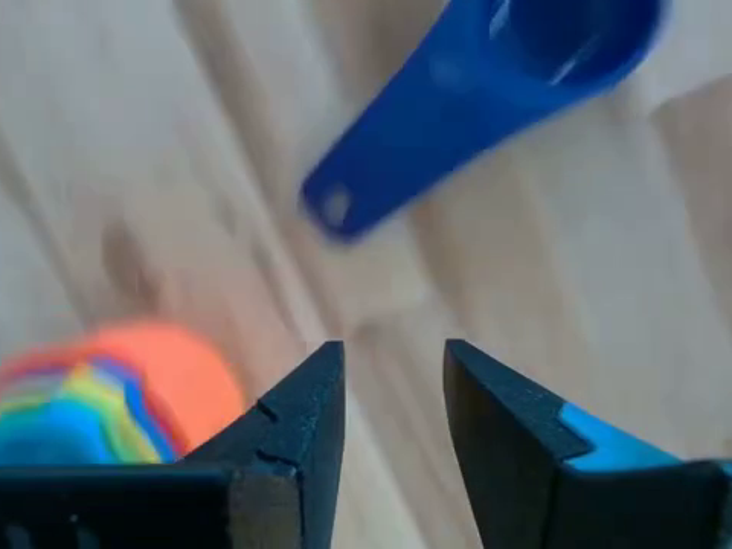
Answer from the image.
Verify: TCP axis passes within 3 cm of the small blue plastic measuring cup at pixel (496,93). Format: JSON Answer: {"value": false}
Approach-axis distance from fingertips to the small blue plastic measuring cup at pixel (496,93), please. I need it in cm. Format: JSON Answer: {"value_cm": 5.9}
